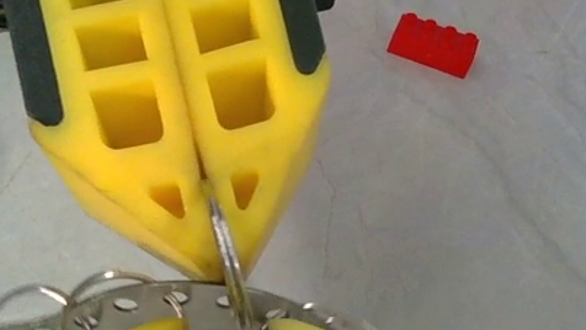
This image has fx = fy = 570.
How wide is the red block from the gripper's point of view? 0.03 m.
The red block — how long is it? 0.06 m.
